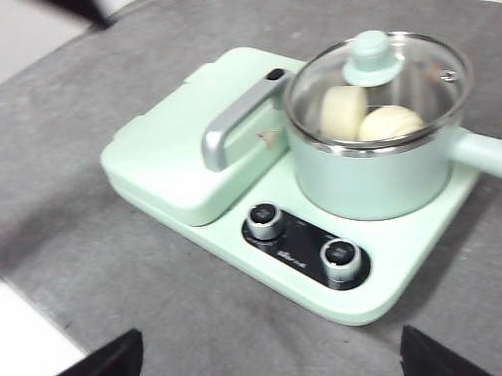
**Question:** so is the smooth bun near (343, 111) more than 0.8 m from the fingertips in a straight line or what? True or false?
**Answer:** False

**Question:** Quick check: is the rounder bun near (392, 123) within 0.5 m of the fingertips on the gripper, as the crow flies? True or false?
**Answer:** True

